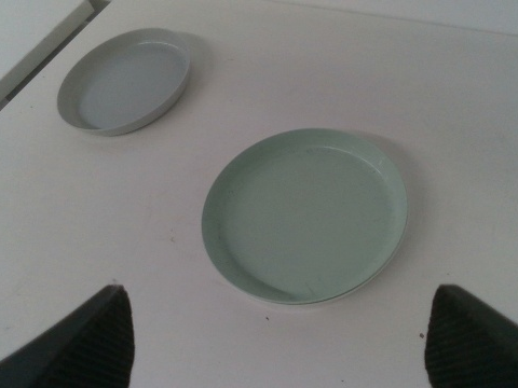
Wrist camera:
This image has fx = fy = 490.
For alignment with the mint green bowl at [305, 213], is a left correction of the hand required? Answer yes or no.
Answer: no
How deep is the mint green bowl relative to the fingertips, in the gripper's pointing direction?
Answer: 31.8 cm more.
